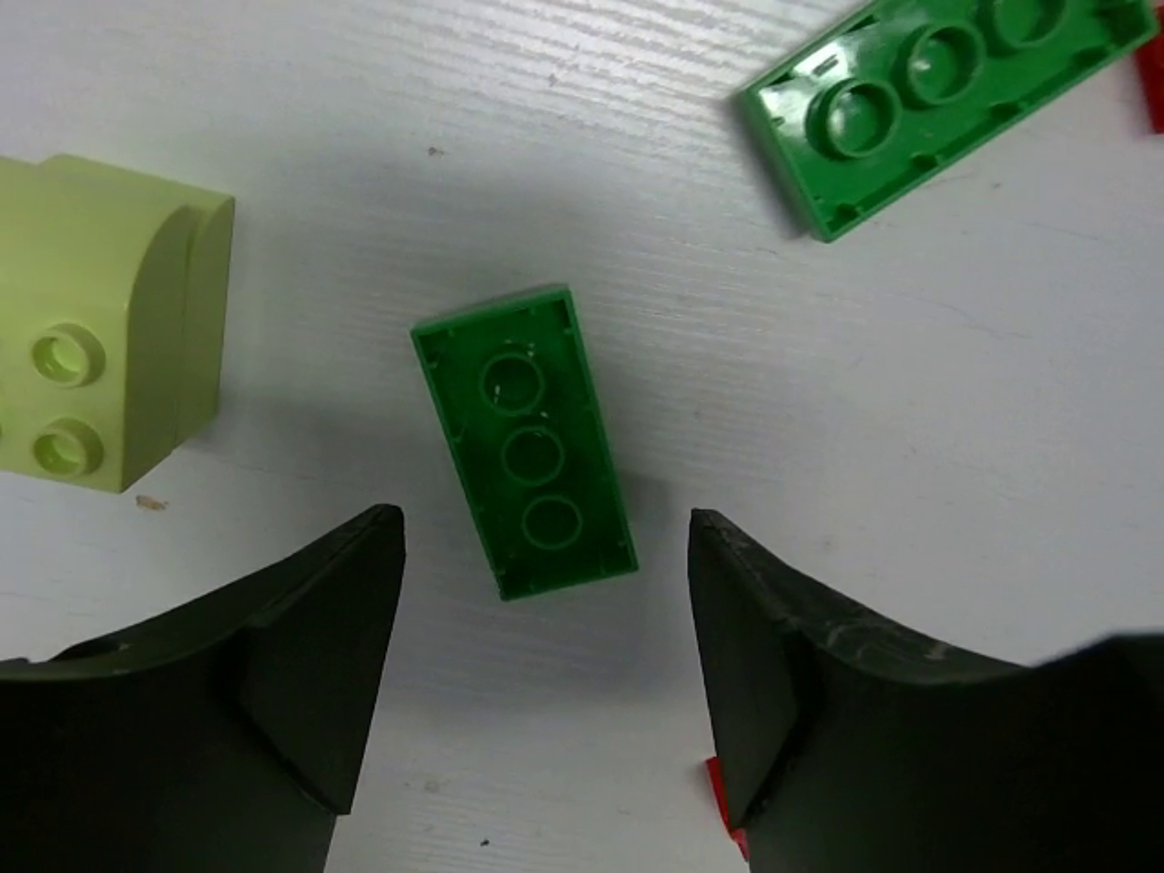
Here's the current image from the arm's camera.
The green lego at (506,371) width?
Answer:
It's about 3.1 cm across.
Depth of the yellow-green brick at (115,255) from the viewer?
Answer:
The yellow-green brick at (115,255) sits about 10.8 cm away.
how far between the green lego at (506,371) and the yellow-green brick at (115,255)
Answer:
It's about 6.9 cm.
